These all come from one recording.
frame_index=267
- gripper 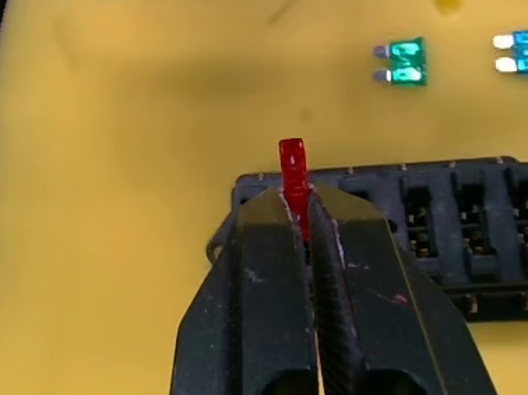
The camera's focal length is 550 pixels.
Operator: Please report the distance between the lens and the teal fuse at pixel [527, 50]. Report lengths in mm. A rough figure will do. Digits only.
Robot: 192
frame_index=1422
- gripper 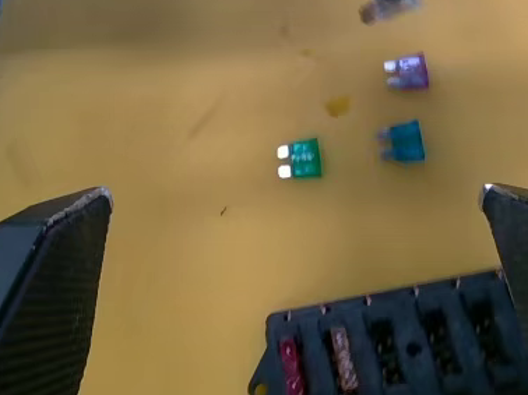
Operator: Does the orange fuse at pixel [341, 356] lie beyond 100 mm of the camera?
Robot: Yes.
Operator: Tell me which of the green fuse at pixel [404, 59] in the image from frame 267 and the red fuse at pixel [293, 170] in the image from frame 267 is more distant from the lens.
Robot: green fuse
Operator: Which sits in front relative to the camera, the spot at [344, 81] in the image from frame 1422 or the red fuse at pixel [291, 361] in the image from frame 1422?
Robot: red fuse at pixel [291, 361] in the image from frame 1422
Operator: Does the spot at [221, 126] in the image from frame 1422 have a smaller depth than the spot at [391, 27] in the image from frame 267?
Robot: No.
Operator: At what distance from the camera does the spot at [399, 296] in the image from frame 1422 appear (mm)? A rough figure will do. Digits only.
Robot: 186
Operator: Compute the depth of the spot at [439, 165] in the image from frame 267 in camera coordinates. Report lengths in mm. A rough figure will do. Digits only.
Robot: 164
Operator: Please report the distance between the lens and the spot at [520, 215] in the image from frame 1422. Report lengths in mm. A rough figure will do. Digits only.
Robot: 94
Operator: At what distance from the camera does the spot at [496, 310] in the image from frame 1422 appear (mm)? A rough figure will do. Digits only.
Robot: 177
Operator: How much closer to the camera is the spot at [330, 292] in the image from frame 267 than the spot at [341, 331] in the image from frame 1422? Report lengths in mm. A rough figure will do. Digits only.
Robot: 103
